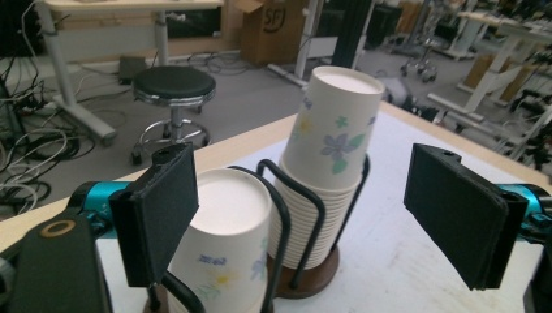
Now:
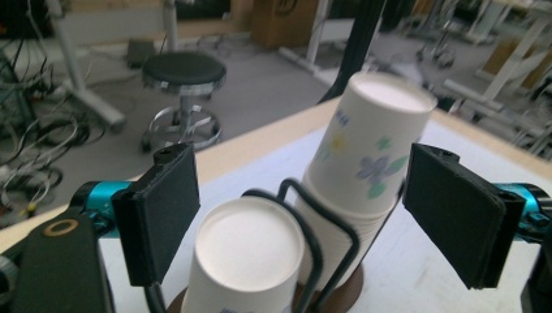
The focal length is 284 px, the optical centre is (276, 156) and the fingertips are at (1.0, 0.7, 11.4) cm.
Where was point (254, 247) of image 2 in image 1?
[228, 205]
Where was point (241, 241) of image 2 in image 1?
[218, 200]
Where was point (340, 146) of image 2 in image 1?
[306, 127]
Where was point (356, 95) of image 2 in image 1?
[316, 83]
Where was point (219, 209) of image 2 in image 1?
[200, 177]
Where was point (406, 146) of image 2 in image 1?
[362, 125]
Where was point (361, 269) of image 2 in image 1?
[336, 252]
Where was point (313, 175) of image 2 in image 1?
[286, 157]
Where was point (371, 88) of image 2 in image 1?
[331, 77]
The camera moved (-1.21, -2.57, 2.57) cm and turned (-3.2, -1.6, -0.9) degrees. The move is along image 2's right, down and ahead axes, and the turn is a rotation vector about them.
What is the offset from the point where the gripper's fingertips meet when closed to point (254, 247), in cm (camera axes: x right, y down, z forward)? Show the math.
In image 1: (228, 205)
Lens distortion: small
With the camera's turn undone = (228, 205) rotated by (3.2, 1.6, 0.9) degrees = (236, 188)
Parallax in y = 188 − 247 = -59 px
Pixels from centre = 188 − 156 = 32 px
Depth = (focal length × move down − pixels from centre × move ahead) / parallax = (284 × (-2.57) − 32 × 2.57) / (-59) = (-729.88 − 82.24) / (-59) = -812.12 / (-59) = 13.8 cm
Right of the camera = (x − centre x) × depth / focal length = (254 − 276) × 13.8 / 284 = -1.1 cm
Down from the camera = (y − centre y) × depth / focal length = (247 − 156) × 13.8 / 284 = 4.4 cm
From the fingertips = (right, down, depth) − fingertips = (-1.1, 4.4, 13.8) − (1.0, 0.7, 11.4) = (-2.1, 3.7, 2.4) cm
Between the fingers? no
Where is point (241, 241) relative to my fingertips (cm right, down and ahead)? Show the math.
In image 1: (218, 200)
Lens distortion: small
With the camera's turn undone = (218, 200) rotated by (3.2, 1.6, 0.9) degrees = (226, 183)
Parallax in y = 183 − 241 = -58 px
Pixels from centre = 183 − 156 = 27 px
Depth = (focal length × move down − pixels from centre × move ahead) / parallax = (284 × (-2.57) − 27 × 2.57) / (-58) = (-729.88 − 69.39) / (-58) = -799.27 / (-58) = 13.8 cm
Right of the camera = (x − centre x) × depth / focal length = (241 − 276) × 13.8 / 284 = -1.7 cm
Down from the camera = (y − centre y) × depth / focal length = (241 − 156) × 13.8 / 284 = 4.1 cm
From the fingertips = (right, down, depth) − fingertips = (-1.7, 4.1, 13.8) − (1.0, 0.7, 11.4) = (-2.7, 3.4, 2.4) cm
Between the fingers? no
